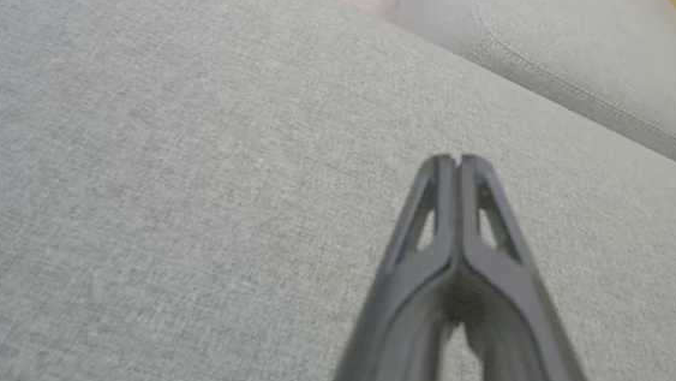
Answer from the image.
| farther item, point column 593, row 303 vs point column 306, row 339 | point column 593, row 303 |
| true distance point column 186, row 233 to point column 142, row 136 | 1.8 inches |
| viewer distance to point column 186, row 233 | 7.9 inches |
